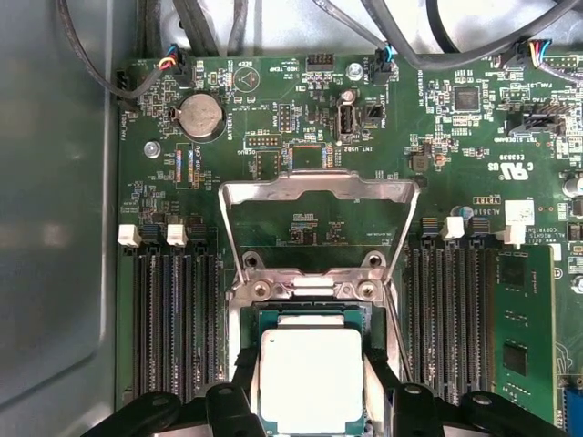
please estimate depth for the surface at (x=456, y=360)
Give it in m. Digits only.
0.16
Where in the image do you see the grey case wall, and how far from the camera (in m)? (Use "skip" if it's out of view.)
(x=55, y=227), 0.13 metres
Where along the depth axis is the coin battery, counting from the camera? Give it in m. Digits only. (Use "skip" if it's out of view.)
0.16
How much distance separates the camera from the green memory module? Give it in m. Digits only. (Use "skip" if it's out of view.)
0.14
